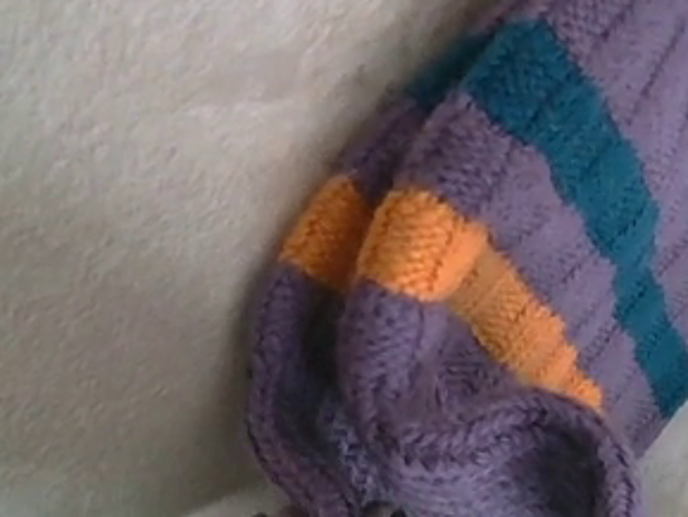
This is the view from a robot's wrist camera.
| the spot at pixel <213, 167> depth estimate (millimetres) | 81 |
| the spot at pixel <660, 396> z-depth (millimetres) | 150 |
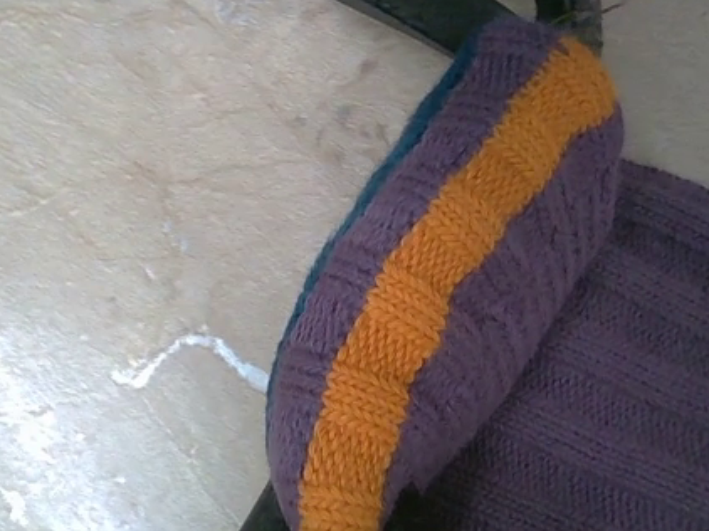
| the spot at pixel <622, 278> depth estimate (millimetres) | 112 |
| the spot at pixel <333, 420> z-depth (millimetres) | 72 |
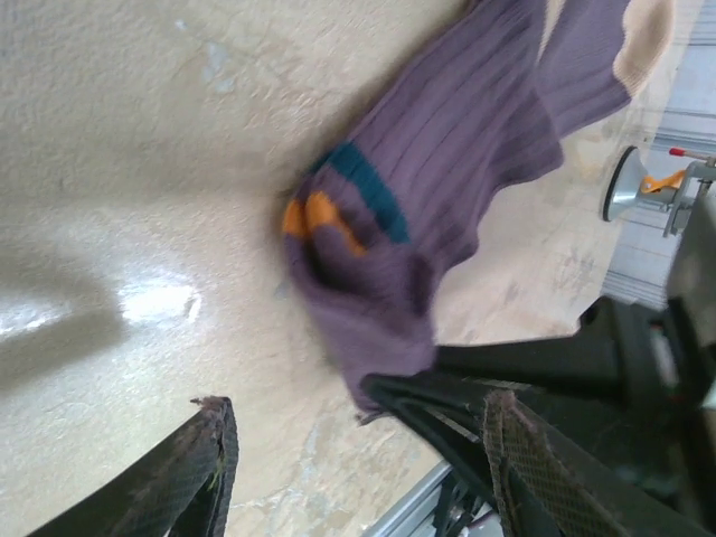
| the spot at pixel <260, 91> depth estimate (millimetres) | 108 |
| the spot at pixel <385, 448> z-depth (millimetres) | 235 |
